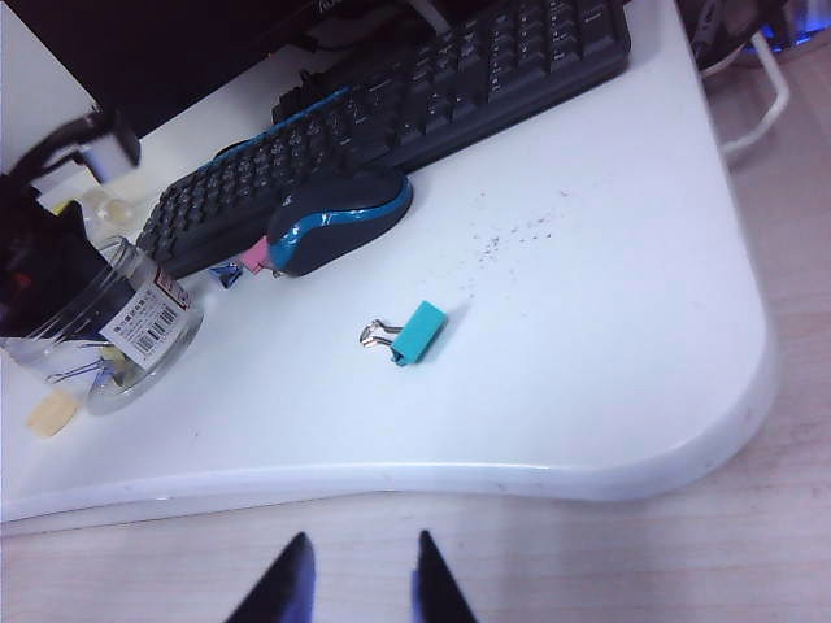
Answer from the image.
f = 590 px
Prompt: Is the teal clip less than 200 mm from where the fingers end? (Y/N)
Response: Y.

